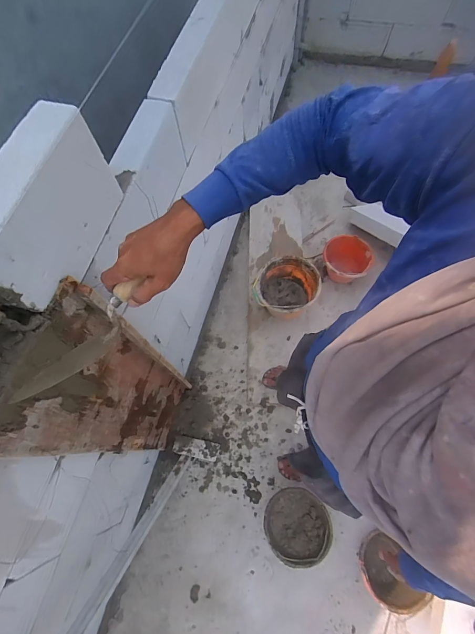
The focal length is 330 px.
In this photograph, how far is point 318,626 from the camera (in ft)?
3.929

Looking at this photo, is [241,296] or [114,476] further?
[241,296]

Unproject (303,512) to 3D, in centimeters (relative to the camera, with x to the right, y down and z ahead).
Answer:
(25.3, 75.1, 124.7)

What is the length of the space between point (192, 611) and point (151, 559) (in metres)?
0.240

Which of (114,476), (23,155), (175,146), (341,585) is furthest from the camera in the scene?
(341,585)

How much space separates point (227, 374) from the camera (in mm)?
1589

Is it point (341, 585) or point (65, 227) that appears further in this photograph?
point (341, 585)

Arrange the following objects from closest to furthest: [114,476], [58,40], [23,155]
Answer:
[23,155] < [114,476] < [58,40]

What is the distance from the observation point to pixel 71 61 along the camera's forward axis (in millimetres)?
1471

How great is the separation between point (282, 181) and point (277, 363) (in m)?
1.240

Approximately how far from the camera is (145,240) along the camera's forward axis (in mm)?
423

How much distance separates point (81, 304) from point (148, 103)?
529 mm

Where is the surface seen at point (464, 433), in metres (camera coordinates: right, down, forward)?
(0.147, 0.075, 0.210)

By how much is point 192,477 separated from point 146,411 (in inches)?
19.58

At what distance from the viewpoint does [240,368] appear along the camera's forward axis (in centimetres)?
159.0

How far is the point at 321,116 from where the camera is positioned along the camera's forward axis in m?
0.388

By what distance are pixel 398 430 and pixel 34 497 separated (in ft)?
2.319

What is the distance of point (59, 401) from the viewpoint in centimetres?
62.5

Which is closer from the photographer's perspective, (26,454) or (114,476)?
(26,454)

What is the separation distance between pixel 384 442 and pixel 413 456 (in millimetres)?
36

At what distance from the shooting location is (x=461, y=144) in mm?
233

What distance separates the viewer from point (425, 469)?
0.267m

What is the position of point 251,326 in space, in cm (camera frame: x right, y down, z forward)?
(7.2, 4.8, 168.0)
